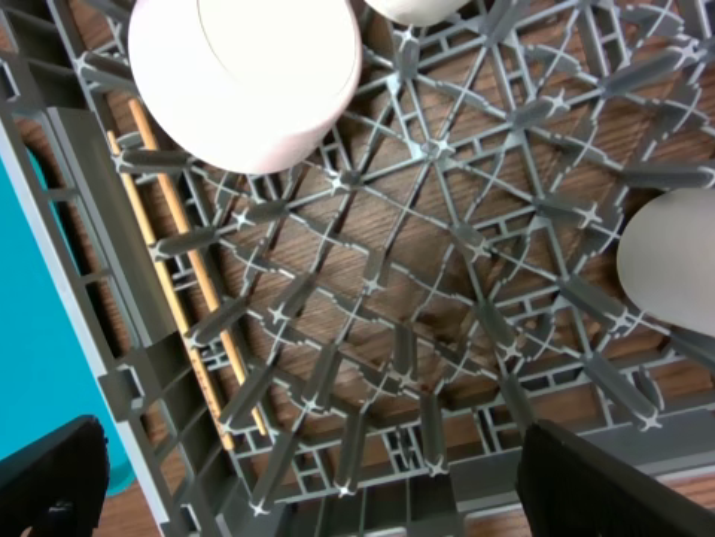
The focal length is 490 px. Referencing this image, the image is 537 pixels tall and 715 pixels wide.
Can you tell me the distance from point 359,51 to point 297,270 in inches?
5.99

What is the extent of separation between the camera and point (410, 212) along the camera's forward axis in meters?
0.319

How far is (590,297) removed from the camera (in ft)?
0.889

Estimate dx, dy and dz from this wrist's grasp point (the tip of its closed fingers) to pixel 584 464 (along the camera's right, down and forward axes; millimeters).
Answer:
(44, -5, -18)

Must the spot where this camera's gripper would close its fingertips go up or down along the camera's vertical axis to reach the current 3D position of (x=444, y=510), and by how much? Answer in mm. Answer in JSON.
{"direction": "down", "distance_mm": 118}

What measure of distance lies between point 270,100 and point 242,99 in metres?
0.013

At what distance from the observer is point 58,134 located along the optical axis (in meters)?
0.281

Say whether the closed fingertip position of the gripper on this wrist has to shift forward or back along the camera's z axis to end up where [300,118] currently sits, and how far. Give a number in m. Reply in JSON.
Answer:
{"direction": "forward", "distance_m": 0.131}

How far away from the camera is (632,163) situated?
11.88 inches

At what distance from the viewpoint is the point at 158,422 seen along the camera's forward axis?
0.348m

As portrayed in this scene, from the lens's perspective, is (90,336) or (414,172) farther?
(414,172)

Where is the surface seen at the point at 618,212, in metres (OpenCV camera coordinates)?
(0.152, -0.033, 0.297)

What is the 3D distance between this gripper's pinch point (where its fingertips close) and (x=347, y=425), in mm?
244

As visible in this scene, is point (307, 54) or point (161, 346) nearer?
point (307, 54)

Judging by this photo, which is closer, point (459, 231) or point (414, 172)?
point (459, 231)

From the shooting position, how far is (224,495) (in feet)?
1.109

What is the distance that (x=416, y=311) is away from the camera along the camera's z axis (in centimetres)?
33.3

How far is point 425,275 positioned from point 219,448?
0.195m

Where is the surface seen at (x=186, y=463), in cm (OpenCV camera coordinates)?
(-11.4, 13.0, 31.3)

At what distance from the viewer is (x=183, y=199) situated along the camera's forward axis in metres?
0.328

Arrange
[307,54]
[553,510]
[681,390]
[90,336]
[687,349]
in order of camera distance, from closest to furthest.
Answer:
[553,510], [307,54], [90,336], [687,349], [681,390]

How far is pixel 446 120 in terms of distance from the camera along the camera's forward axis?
0.305 metres

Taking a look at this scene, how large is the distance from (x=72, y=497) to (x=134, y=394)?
0.752 feet

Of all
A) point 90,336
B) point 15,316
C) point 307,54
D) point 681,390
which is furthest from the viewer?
point 15,316

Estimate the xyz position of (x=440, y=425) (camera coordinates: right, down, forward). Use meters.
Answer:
(0.050, 0.096, 0.301)

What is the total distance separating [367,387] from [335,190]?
0.460ft

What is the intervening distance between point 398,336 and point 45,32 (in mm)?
306
